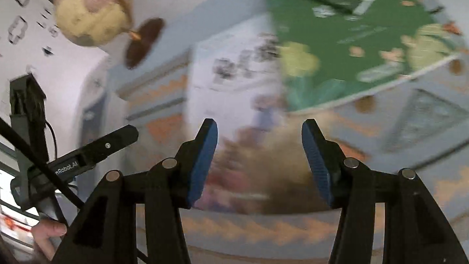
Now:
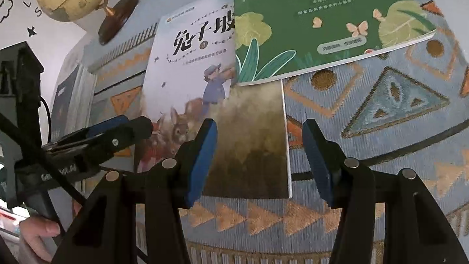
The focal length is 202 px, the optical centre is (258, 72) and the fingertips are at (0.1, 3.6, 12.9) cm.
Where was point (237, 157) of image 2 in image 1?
[292, 178]
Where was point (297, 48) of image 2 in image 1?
[340, 77]
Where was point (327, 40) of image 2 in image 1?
[365, 68]
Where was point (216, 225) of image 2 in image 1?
[271, 240]
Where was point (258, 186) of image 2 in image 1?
[318, 204]
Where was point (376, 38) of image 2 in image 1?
[408, 64]
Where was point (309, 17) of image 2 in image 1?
[347, 46]
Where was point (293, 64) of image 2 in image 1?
[339, 91]
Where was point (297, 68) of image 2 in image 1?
[342, 95]
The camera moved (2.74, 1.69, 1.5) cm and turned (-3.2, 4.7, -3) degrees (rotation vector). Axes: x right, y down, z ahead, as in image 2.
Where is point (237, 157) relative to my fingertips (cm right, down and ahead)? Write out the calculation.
Match in image 1: (292, 178)
Lens distortion: too large to triangulate
Depth by eye ≈ 14.0 cm
Right of the camera ≈ -1.6 cm
Down from the camera ≈ 6.3 cm
From the fingertips = (right, down, depth) − fingertips = (-1.6, 6.3, 14.0) − (0.1, 3.6, 12.9) = (-1.7, 2.7, 1.1) cm
Would the fingertips close on that exact spot? no
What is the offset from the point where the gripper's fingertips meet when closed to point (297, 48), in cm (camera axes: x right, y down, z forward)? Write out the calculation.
Match in image 1: (340, 77)
Lens distortion: too large to triangulate
Depth by eye ≈ 15.3 cm
Right of the camera = (x − centre x) × depth / focal length = (297 − 258) × 15.3 / 202 = 3.0 cm
Down from the camera = (y − centre y) × depth / focal length = (48 − 72) × 15.3 / 202 = -1.8 cm
From the fingertips = (right, down, depth) − fingertips = (3.0, -1.8, 15.3) − (0.1, 3.6, 12.9) = (2.9, -5.4, 2.4) cm
Would the fingertips close on that exact spot? no
